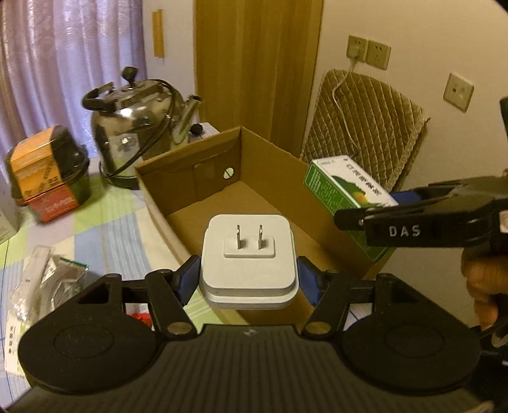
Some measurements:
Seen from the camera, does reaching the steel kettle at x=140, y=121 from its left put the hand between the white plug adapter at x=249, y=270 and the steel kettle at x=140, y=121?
no
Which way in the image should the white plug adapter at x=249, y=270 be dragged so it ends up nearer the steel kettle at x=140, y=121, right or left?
left
